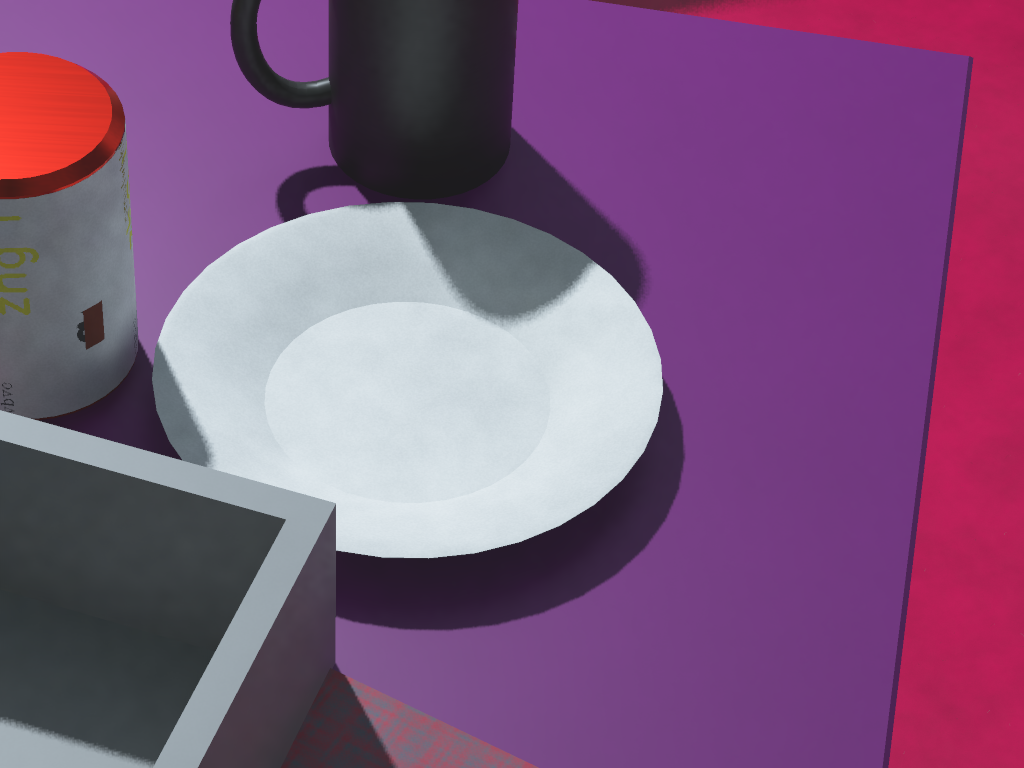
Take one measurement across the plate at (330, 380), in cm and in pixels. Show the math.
Physical size ~ 17.6 cm
Edge pixels: (152, 380), (661, 380)
Size in the image = 661 - 152 = 509 px
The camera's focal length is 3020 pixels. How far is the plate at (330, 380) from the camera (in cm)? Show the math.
Depth = focal length * physical size / size in the image = 3020 * 17.6 / 509 = 104.4 cm
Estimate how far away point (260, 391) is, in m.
1.057
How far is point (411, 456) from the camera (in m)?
1.038
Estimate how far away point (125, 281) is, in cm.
103.3
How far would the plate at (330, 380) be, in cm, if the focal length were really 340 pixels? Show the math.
Depth = focal length * physical size / size in the image = 340 * 17.6 / 509 = 11.8 cm
